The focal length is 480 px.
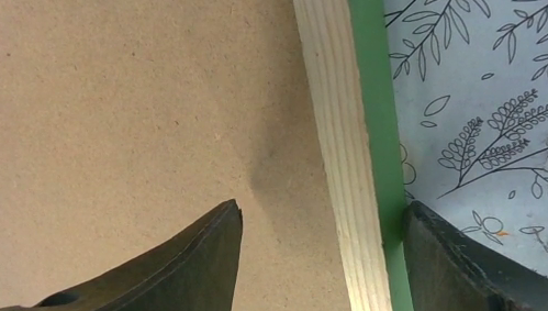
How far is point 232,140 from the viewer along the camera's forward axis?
0.533 feet

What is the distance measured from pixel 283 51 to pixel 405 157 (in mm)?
48

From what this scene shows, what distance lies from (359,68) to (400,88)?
20 millimetres

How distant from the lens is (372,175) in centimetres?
12.8

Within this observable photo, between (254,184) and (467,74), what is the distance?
0.080 metres

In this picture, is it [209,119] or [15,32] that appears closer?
[209,119]

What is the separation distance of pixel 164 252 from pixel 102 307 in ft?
0.105

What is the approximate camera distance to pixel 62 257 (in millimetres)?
277

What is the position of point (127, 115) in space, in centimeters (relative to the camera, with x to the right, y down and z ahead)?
(-5.5, -1.5, 18.8)

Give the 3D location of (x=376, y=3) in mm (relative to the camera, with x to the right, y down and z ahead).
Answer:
(27, -40, 122)

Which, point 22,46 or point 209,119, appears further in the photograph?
point 22,46

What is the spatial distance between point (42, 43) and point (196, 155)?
8.2 centimetres

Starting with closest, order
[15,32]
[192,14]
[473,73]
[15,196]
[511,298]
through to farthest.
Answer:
[511,298] < [473,73] < [192,14] < [15,32] < [15,196]

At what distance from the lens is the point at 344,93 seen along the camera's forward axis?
0.123 meters

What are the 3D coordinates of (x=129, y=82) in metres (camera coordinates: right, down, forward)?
(-0.052, -0.027, 0.179)

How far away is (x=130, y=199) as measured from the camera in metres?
0.212

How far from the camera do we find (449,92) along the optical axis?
124 mm

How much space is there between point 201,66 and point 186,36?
1.0cm

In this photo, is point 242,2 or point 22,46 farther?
point 22,46

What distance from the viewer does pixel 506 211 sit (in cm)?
12.9

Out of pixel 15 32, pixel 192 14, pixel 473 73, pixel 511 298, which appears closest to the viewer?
pixel 511 298

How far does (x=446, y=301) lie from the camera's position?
0.092 metres

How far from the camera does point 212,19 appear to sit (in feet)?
0.479
